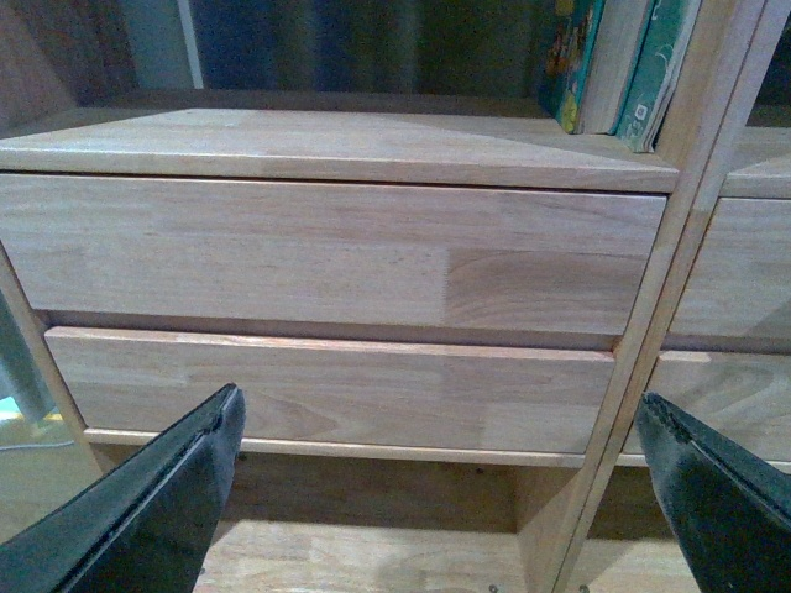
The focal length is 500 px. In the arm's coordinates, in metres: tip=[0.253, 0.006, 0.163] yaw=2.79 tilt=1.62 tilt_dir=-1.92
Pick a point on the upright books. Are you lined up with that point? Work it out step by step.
Upright books: pixel (649, 68)
Where the gripper would land if it went straight down: (427, 532)
Offset right in the image ≈ 0.196 m
Offset up in the image ≈ 0.356 m
Image right, in the arm's axes = (cos(yaw), sin(yaw)) = (cos(2.79), sin(2.79)) = (-0.939, 0.344)
Image up, in the arm's axes = (-sin(yaw), cos(yaw)) = (-0.344, -0.939)
Move = offset right × image right + offset up × image up = 0.196 × (-0.939, 0.344) + 0.356 × (-0.344, -0.939) = (-0.307, -0.267) m
Goal = tip + move = (0.253, 0.006) + (-0.307, -0.267) = (-0.054, -0.261) m
Distance to move = √((-0.307)² + (-0.267)²) = 0.407 m
Lined up (within 0.02 m)? 0.407 ≥ 0.02, so no
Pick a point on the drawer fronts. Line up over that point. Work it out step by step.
Drawer fronts: pixel (323, 247)
Where the gripper would land if it went straight down: (427, 532)
Offset right in the image ≈ -0.066 m
Offset up in the image ≈ 0.309 m
Image right, in the arm's axes = (cos(yaw), sin(yaw)) = (cos(2.79), sin(2.79)) = (-0.939, 0.344)
Image up, in the arm's axes = (-sin(yaw), cos(yaw)) = (-0.344, -0.939)
Move = offset right × image right + offset up × image up = -0.066 × (-0.939, 0.344) + 0.309 × (-0.344, -0.939) = (-0.044, -0.313) m
Goal = tip + move = (0.253, 0.006) + (-0.044, -0.313) = (0.209, -0.307) m
Distance to move = √((-0.044)² + (-0.313)²) = 0.316 m
Lined up already (within 0.02 m)? 0.316 ≥ 0.02, so no
